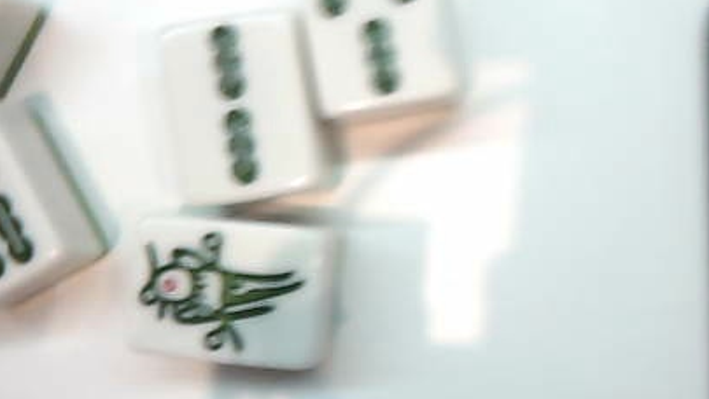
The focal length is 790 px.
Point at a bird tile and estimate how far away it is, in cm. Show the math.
Location: (228, 291)
Edges: (129, 281), (331, 301)
Size in the image = sqrt((331 - 129)^2 + (301 - 281)^2) = 203 px
Real size ≈ 4.7 cm
Distance = focal length * real size / size in the image = 790 * 4.7 / 203 = 18.3 cm
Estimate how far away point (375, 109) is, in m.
0.184
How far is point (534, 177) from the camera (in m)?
0.201
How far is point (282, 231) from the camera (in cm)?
18.2
